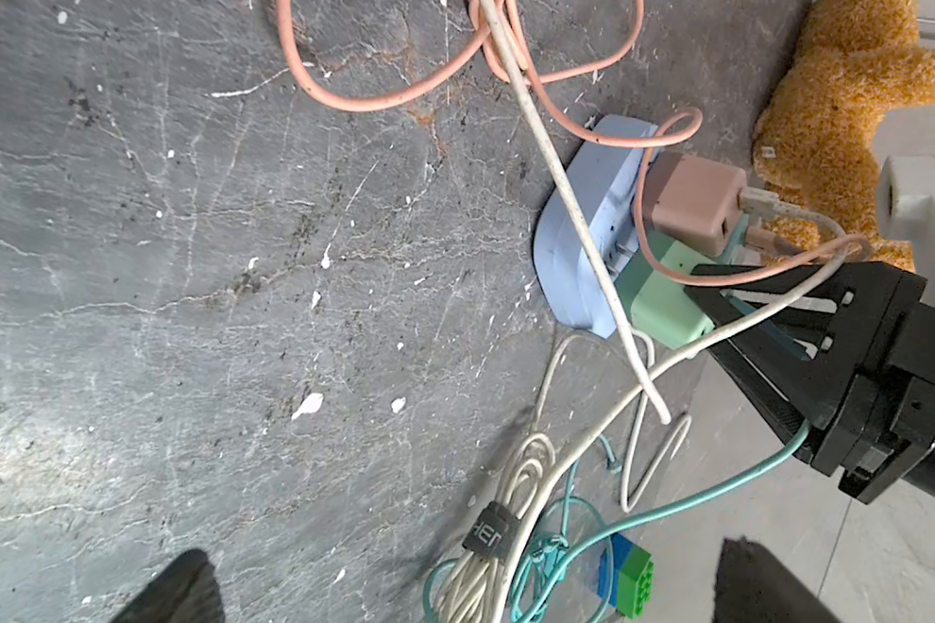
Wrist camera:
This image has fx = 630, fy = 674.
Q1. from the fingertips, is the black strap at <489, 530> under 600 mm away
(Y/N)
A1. Y

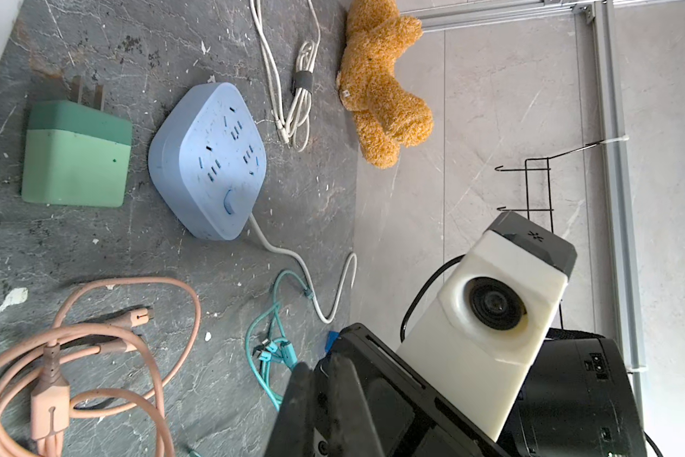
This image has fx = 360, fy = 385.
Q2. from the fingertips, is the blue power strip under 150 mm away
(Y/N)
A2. N

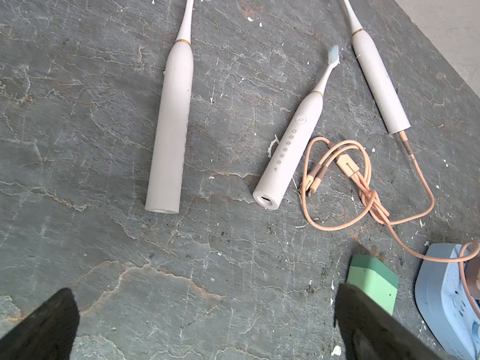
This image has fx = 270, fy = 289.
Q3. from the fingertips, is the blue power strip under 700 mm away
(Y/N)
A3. Y

